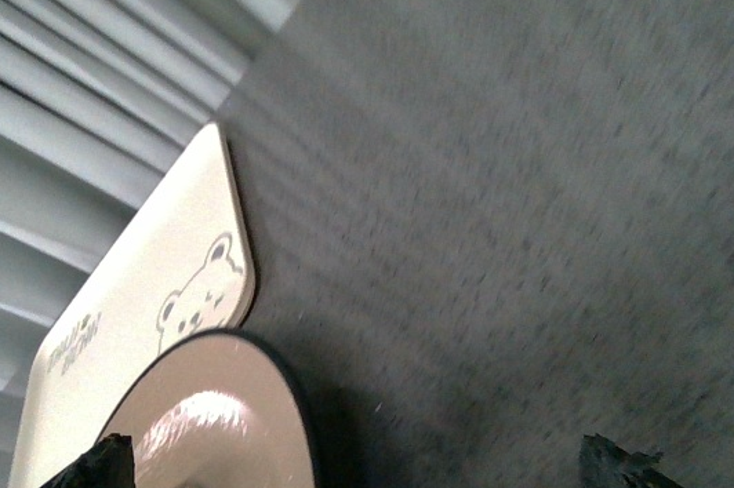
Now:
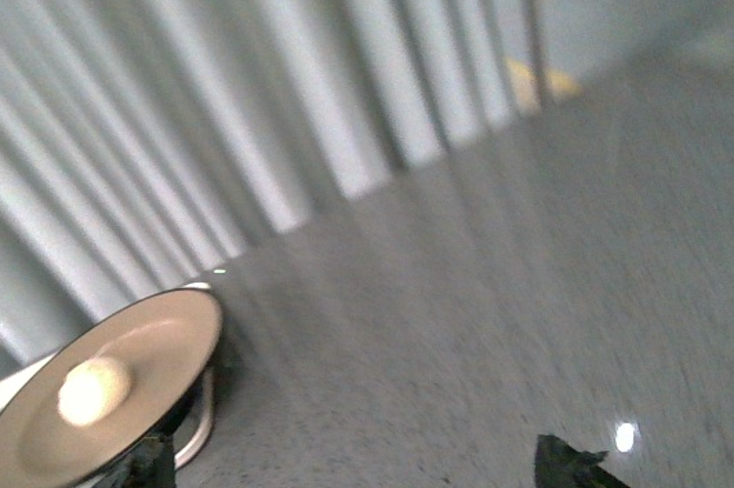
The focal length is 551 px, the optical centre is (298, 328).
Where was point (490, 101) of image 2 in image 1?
out of view
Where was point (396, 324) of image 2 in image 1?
[445, 99]
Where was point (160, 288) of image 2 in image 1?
hidden
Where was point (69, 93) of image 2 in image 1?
out of view
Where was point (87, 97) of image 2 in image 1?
out of view
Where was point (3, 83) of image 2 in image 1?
out of view
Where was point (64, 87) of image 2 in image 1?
out of view
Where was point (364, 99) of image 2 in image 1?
out of view
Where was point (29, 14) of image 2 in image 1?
out of view
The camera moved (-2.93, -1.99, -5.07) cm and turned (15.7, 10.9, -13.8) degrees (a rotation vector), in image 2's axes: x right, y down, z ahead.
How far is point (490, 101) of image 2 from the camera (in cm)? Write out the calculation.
Same point in image 1: out of view, so can't triangulate
Estimated depth ~ 51.5 cm
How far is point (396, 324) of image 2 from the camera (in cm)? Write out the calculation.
Same point in image 1: (445, 99)
Lens distortion: small
Without the rotation = (445, 99) rotated by (-15.7, -10.9, 13.8) degrees = (360, 291)
Disparity in x = 360 - 396 = -36 px
Pixels from centre = 360 - 298 = 62 px
Depth = (focal length * move right - pixels from centre * move ahead) / disparity = (551 * (-2.93) - 62 * (-5.07)) / (-36) = (-1614.43 - (-314.34)) / (-36) = -1300.09 / (-36) = 36.1 cm
